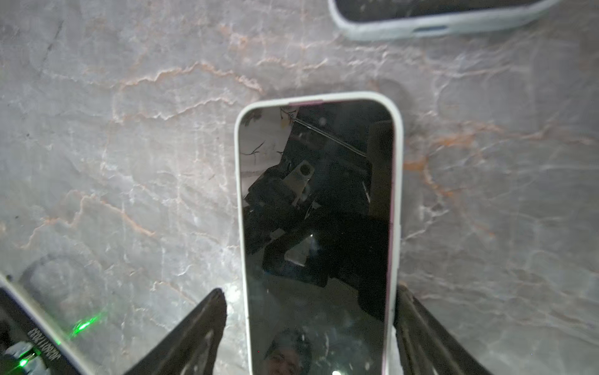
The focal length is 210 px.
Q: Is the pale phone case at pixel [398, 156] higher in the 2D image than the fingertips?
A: yes
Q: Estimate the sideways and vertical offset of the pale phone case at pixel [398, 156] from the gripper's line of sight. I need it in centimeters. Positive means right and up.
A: [3.5, 5.9]
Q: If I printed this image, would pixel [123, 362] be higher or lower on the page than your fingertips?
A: lower
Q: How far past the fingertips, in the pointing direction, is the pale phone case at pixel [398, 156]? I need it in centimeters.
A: 1.3
